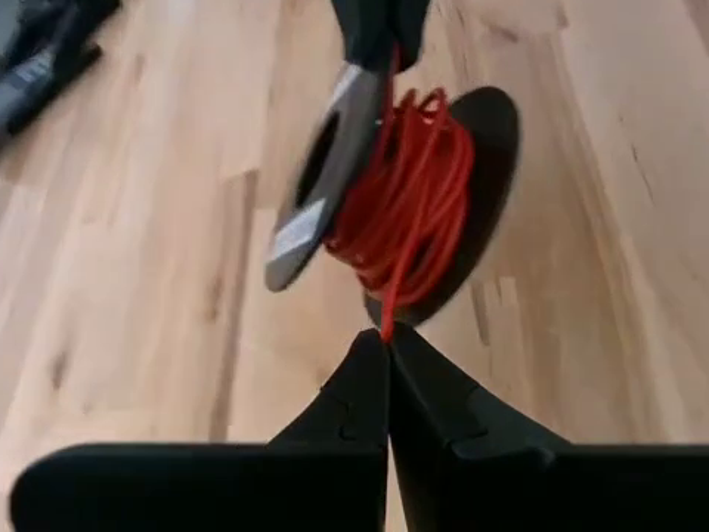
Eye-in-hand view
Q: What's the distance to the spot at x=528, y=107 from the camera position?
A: The spot at x=528, y=107 sits about 233 mm away.
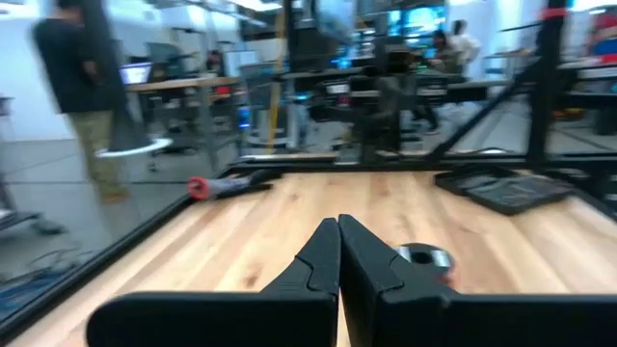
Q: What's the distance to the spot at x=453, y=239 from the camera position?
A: The spot at x=453, y=239 sits about 459 mm away.
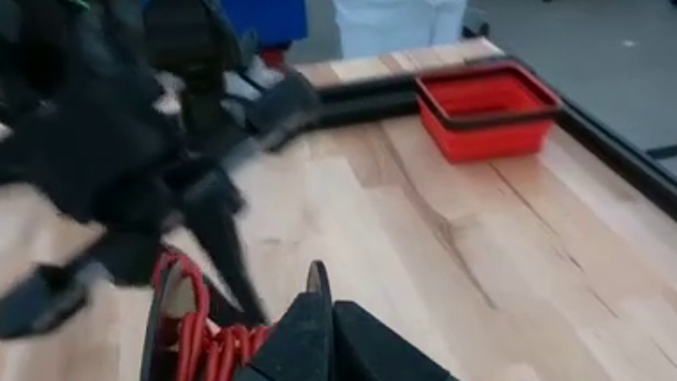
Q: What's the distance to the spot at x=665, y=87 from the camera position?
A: The spot at x=665, y=87 sits about 2412 mm away.
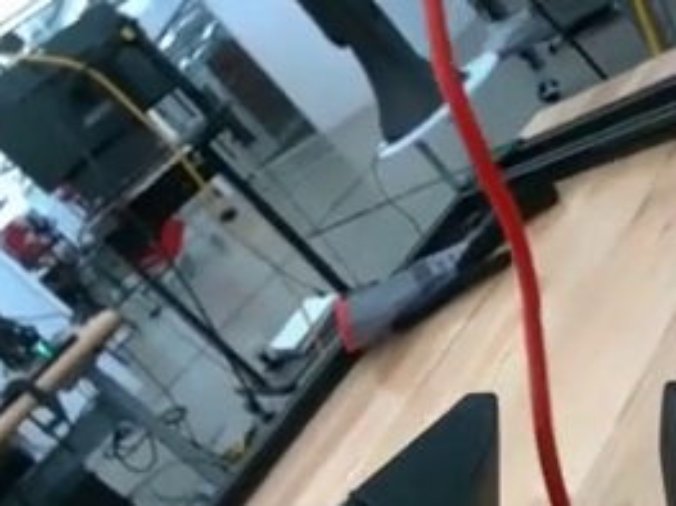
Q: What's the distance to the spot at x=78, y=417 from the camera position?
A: The spot at x=78, y=417 sits about 2917 mm away.
